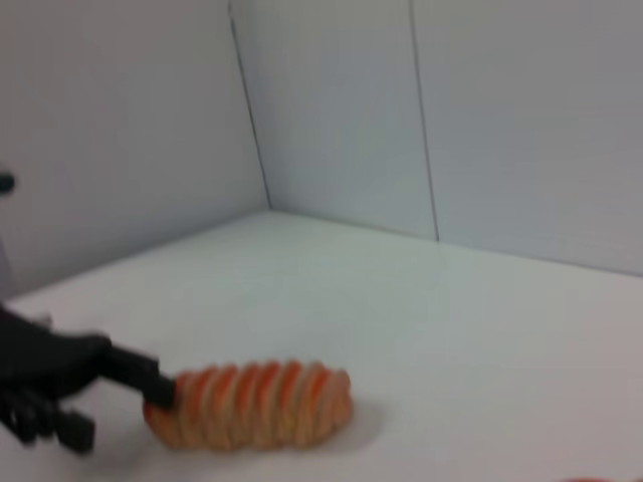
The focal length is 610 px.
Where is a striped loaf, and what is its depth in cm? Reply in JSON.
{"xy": [268, 406], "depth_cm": 39.0}
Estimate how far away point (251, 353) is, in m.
0.535
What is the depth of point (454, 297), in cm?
56.5
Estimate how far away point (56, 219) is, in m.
0.887
